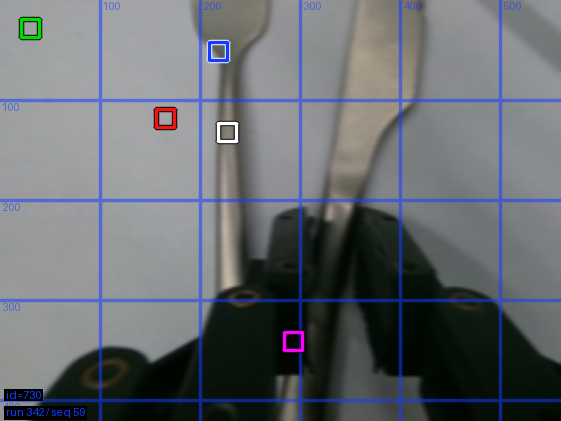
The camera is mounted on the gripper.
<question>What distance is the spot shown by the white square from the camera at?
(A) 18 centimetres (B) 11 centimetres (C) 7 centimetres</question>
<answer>(B)</answer>
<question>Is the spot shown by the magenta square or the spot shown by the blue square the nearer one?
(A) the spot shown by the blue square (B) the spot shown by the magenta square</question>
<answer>(B)</answer>
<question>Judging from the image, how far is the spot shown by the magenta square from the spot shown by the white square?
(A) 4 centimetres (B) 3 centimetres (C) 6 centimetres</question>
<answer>(C)</answer>
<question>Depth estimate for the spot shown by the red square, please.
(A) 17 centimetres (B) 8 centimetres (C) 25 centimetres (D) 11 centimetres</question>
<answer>(D)</answer>
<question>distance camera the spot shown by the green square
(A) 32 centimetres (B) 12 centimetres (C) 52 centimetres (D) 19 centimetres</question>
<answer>(B)</answer>
